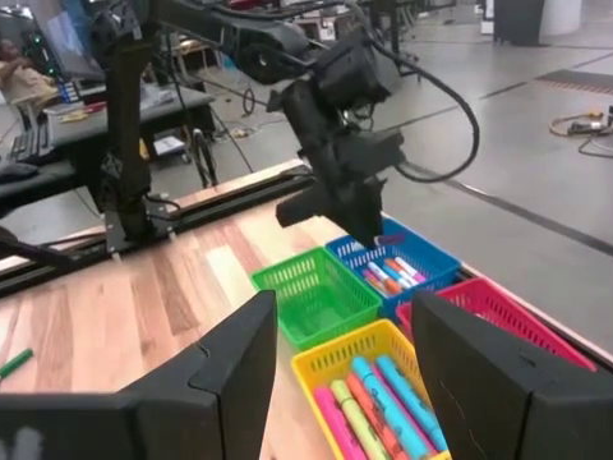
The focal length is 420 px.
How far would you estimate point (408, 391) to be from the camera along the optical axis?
387 millimetres

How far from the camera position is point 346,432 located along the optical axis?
373 millimetres

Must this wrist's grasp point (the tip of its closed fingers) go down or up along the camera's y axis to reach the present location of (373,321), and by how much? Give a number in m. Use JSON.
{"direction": "down", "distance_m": 0.083}

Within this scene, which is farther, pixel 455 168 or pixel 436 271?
pixel 455 168

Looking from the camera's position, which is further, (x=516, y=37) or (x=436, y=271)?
(x=516, y=37)

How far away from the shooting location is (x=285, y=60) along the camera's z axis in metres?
0.435

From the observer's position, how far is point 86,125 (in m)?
1.123

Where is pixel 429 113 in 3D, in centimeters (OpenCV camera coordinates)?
(112.2, -106.6, 377.7)

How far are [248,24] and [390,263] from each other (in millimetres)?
352

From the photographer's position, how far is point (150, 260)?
73.7 cm

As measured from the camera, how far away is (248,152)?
3.504m

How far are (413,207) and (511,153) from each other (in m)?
0.943

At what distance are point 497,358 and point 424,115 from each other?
155.36 inches

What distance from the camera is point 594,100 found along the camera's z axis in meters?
3.378

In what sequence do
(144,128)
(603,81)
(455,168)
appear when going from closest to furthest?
1. (144,128)
2. (455,168)
3. (603,81)

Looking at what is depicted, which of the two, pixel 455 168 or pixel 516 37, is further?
pixel 516 37

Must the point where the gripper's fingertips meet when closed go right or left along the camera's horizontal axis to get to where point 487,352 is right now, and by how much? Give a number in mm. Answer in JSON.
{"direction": "right", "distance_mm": 21}

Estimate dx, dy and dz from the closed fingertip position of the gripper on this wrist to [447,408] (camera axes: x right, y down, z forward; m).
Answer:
(0.019, 0.017, -0.025)

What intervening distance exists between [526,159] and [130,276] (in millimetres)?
2734

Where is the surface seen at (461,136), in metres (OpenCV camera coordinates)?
(1.205, -0.729, 3.217)

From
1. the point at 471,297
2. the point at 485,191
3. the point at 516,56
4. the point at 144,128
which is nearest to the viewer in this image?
the point at 471,297

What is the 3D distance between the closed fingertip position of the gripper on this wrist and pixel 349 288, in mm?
418

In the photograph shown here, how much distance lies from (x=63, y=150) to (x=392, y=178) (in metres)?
2.137

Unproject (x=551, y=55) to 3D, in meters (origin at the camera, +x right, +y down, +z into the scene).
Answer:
(2.757, -1.967, 4.643)

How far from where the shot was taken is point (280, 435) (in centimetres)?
40.1

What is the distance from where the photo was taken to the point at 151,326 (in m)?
0.578

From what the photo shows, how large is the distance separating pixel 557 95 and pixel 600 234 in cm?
227.3
